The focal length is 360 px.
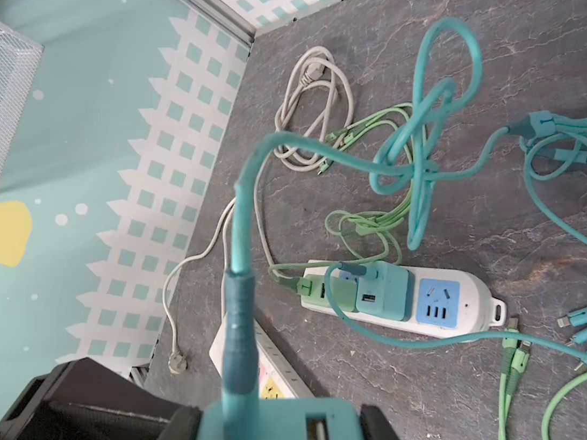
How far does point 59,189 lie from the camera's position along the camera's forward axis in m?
0.643

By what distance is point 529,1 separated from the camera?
336 millimetres

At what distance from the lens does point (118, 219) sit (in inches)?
27.99

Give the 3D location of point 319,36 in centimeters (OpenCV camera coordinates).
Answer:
(3.8, -26.8, 57.0)

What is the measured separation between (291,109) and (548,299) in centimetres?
41.4

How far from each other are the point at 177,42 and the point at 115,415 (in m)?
0.741

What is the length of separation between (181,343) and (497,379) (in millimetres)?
520

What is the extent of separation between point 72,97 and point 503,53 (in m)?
0.658

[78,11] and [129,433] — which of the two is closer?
[129,433]

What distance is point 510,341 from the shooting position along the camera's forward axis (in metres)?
0.270

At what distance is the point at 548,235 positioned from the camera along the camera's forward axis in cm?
27.7

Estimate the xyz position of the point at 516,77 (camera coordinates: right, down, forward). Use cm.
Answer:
(19.5, -11.7, 32.7)

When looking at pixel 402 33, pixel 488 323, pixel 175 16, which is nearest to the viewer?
pixel 488 323

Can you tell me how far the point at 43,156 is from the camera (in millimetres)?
621

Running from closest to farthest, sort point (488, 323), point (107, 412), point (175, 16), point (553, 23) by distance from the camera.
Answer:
1. point (107, 412)
2. point (488, 323)
3. point (553, 23)
4. point (175, 16)

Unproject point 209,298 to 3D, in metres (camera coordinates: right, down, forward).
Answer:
(-0.144, 0.126, 0.608)

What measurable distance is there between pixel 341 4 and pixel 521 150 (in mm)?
368

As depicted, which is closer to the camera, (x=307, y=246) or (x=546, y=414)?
(x=546, y=414)

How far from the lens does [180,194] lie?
78.2 centimetres

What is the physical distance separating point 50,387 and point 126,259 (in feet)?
2.089

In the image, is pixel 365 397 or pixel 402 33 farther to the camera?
pixel 402 33

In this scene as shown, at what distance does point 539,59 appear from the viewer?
1.035 ft

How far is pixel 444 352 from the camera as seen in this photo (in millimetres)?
309
